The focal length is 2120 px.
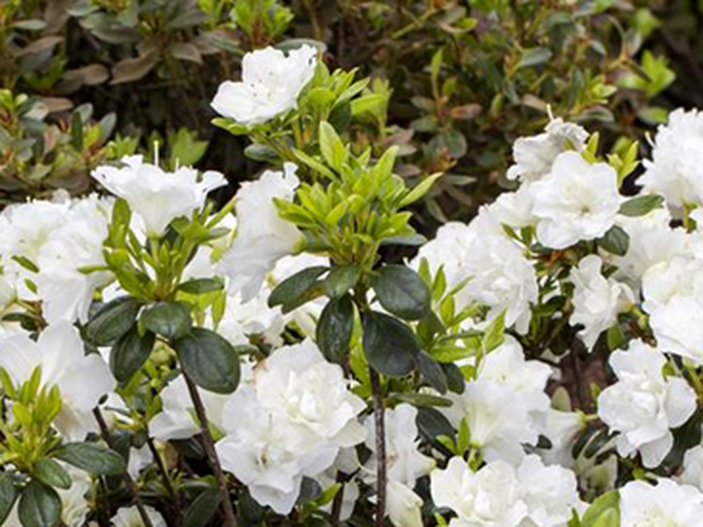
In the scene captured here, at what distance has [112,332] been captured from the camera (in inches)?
81.3

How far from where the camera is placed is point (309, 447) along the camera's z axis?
2.15m

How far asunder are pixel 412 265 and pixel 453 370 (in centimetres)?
29

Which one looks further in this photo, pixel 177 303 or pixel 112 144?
pixel 112 144

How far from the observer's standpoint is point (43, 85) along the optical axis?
316 centimetres

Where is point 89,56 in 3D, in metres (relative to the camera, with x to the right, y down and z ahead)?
(-0.42, -0.33, 3.40)

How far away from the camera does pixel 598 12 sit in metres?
3.36

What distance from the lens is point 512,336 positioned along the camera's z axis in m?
2.60

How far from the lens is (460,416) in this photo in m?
2.33

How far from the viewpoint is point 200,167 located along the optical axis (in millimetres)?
3282

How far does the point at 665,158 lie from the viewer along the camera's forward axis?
8.48 feet

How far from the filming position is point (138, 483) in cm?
245

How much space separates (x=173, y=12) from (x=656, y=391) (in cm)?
102

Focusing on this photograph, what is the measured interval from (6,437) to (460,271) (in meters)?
0.61

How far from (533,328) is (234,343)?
1.52 ft

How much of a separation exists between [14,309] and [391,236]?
0.45 metres

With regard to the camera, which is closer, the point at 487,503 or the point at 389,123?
the point at 487,503

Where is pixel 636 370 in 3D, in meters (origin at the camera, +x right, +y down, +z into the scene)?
(0.32, 0.12, 2.36)

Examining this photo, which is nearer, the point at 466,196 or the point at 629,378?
the point at 629,378

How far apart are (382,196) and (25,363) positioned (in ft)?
1.31

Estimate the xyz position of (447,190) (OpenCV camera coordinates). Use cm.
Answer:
(14, -11, 314)
